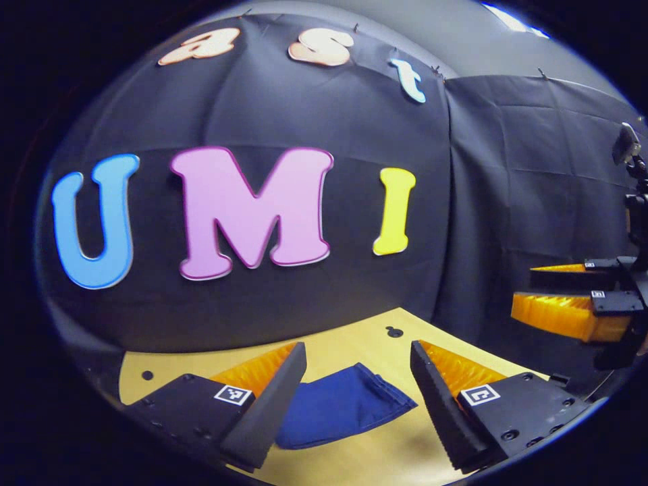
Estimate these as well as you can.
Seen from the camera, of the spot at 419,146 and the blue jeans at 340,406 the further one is the spot at 419,146.
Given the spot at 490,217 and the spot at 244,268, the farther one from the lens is the spot at 490,217.
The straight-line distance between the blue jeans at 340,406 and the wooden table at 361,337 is 11.4 inches.
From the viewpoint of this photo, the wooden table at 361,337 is 24.3 inches away.
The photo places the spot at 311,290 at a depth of 22.7 inches.
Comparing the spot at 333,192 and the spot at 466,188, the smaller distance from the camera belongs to the spot at 333,192.
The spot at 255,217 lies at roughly 17.9 inches from the camera.
